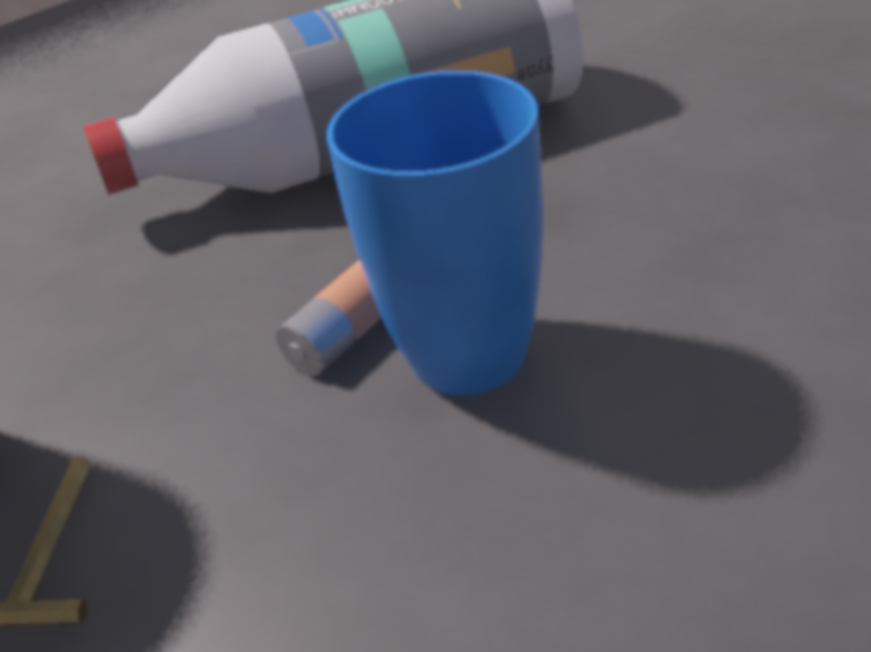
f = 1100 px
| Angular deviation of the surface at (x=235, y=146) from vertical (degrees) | 4 |
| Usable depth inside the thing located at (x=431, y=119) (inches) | 3.3 |
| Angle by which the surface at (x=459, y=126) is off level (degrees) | 89 |
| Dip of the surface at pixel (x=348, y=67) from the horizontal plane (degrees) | 52 |
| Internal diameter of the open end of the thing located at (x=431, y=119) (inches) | 2.4 |
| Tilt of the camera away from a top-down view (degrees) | 52 |
